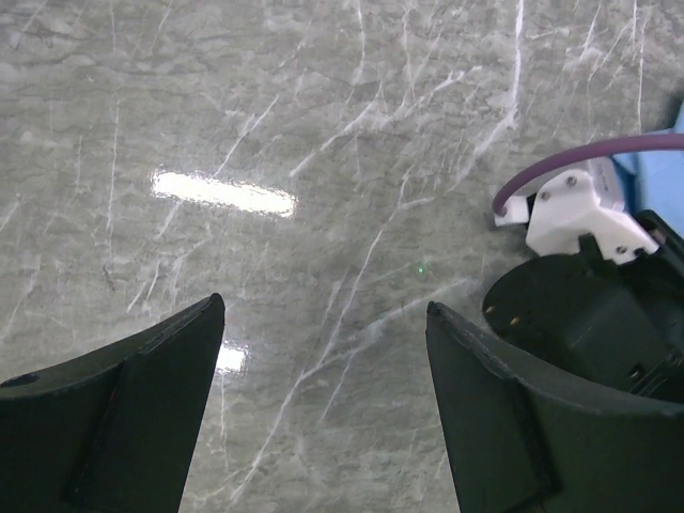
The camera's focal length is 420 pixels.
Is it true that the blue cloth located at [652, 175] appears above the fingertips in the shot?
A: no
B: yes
B
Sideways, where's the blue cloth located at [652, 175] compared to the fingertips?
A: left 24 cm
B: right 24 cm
B
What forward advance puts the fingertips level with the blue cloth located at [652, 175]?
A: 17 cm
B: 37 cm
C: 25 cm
A
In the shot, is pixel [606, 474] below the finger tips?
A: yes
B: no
A
